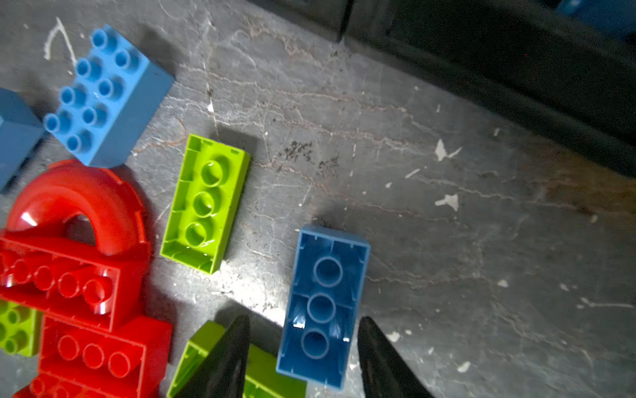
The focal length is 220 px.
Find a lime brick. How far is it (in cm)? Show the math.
Pixel: (215, 163)
Edges: (174, 196), (235, 213)
Size in the image = √((235 − 174)² + (213 − 196)²) = 63 px
Actual size ≈ 3.5 cm
Distance = focal length × actual size / size in the image = 220 × 3.5 / 63 = 12.2 cm
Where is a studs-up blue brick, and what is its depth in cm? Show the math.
Pixel: (111, 100)
Edges: (73, 154), (137, 49)
Size in the image = √((137 − 73)² + (154 − 49)²) = 123 px
Actual size ≈ 6.1 cm
Distance = focal length × actual size / size in the image = 220 × 6.1 / 123 = 10.9 cm
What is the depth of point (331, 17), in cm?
8.6
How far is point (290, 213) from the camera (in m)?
0.125
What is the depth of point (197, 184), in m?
0.125
